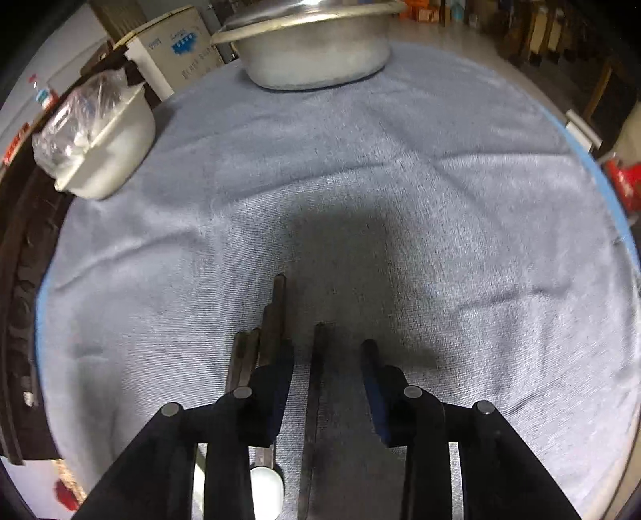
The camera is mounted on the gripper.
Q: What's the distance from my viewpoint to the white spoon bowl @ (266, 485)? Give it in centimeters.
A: Approximately 10.7 cm.
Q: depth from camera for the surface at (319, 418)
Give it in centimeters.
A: 11.9 cm, roughly.
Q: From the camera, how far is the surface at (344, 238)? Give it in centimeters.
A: Approximately 14.6 cm.
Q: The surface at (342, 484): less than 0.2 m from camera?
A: Yes
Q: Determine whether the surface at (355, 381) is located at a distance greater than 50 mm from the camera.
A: Yes
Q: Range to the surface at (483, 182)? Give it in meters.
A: Roughly 0.142 m.
